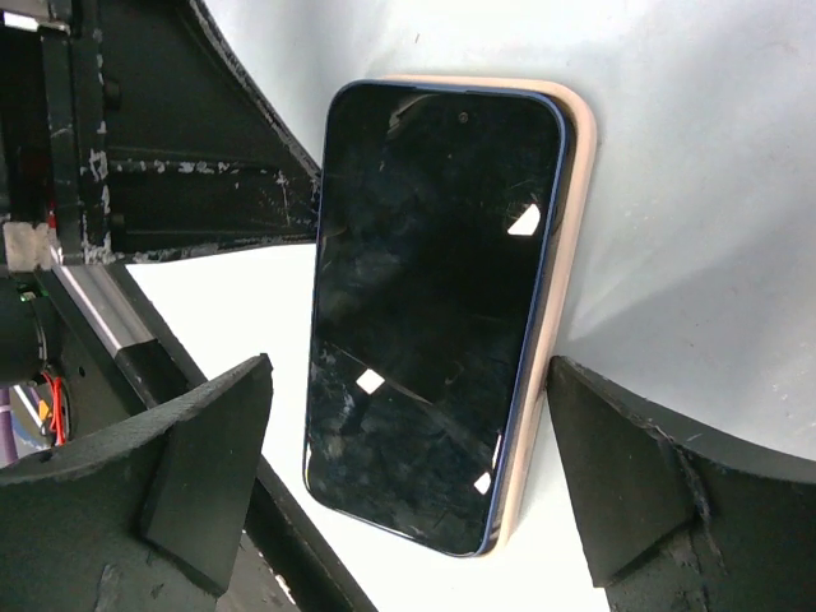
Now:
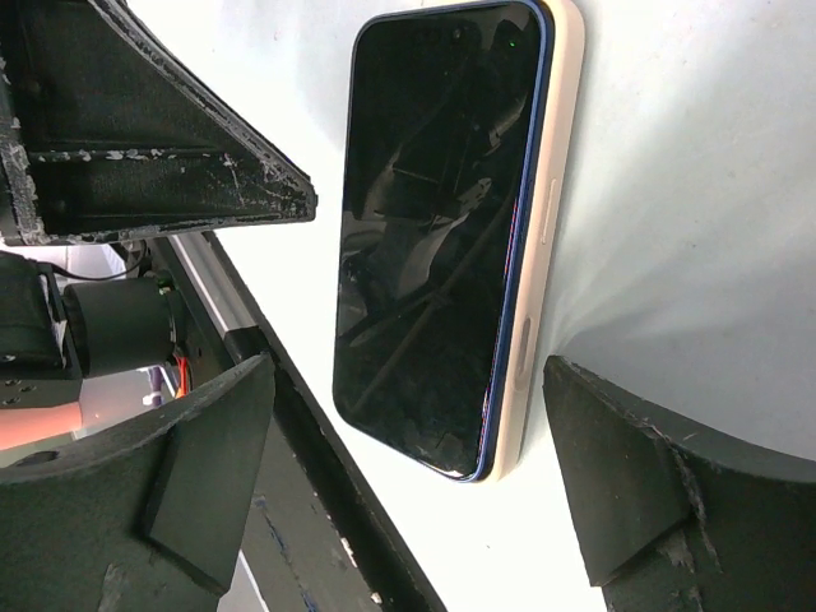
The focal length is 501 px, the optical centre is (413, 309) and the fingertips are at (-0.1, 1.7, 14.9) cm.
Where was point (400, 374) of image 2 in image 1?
[390, 456]
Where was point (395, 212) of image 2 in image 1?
[386, 281]
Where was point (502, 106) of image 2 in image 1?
[516, 199]
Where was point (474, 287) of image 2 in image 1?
[484, 373]
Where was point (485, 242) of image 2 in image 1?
[496, 331]
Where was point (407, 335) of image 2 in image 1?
[399, 420]
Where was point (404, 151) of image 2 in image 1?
[397, 222]
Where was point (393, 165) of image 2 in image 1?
[382, 233]
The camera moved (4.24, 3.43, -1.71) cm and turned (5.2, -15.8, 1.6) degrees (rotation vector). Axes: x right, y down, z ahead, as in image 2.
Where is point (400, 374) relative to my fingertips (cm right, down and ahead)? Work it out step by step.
Match in image 1: (390, 456)
Lens distortion: small
With the camera's turn undone = (390, 456) rotated by (-5.2, 15.8, -1.6) degrees = (537, 511)
Shift in x = 537 - 400 = 137 px
Pixels from centre = 537 - 413 = 124 px
Depth = (focal length * move right - pixels from centre * move ahead) / shift = (501 * 4.24 - 124 * (-1.71)) / 137 = (2124.24 - (-212.04)) / 137 = 2336.28 / 137 = 17.1 cm
Right of the camera = (x - centre x) * depth / focal length = (400 - 413) * 17.1 / 501 = -0.4 cm
Down from the camera = (y - centre y) * depth / focal length = (374 - 309) * 17.1 / 501 = 2.2 cm
From the fingertips = (right, down, depth) - fingertips = (-0.4, 2.2, 17.1) - (-0.1, 1.7, 14.9) = (-0.3, 0.5, 2.2) cm
Between the fingers? no
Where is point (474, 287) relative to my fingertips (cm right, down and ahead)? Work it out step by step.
Match in image 1: (484, 373)
Lens distortion: small
With the camera's turn undone = (484, 373) rotated by (-5.2, 15.8, -1.6) degrees = (640, 423)
Shift in x = 640 - 474 = 166 px
Pixels from centre = 640 - 413 = 227 px
Depth = (focal length * move right - pixels from centre * move ahead) / shift = (501 * 4.24 - 227 * (-1.71)) / 166 = (2124.24 - (-388.17)) / 166 = 2512.41 / 166 = 15.1 cm
Right of the camera = (x - centre x) * depth / focal length = (474 - 413) * 15.1 / 501 = 1.8 cm
Down from the camera = (y - centre y) * depth / focal length = (287 - 309) * 15.1 / 501 = -0.7 cm
From the fingertips = (right, down, depth) - fingertips = (1.8, -0.7, 15.1) - (-0.1, 1.7, 14.9) = (1.9, -2.4, 0.2) cm
Between the fingers? no
